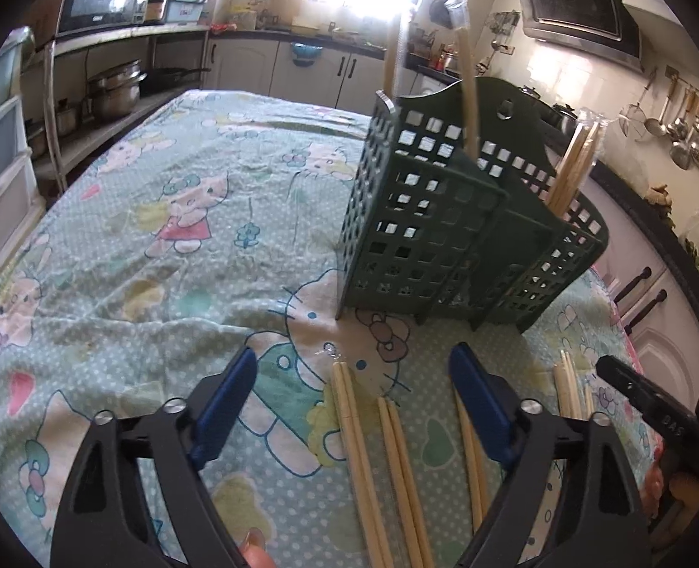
[INFO] the dark green lattice utensil caddy seen at (444, 226) vs the surface at (220, 279) nearer: the dark green lattice utensil caddy seen at (444, 226)
[INFO] the surface at (189, 262) depth value: 165 mm
[INFO] line length the dark green lattice utensil caddy seen at (444, 226) to the surface at (500, 278): 65 mm
[INFO] nearer of the surface at (265, 161) and the surface at (485, 388): the surface at (485, 388)
[INFO] estimated depth of the surface at (500, 278): 162 mm
[INFO] measured distance the surface at (543, 324) to the surface at (485, 388): 205 mm
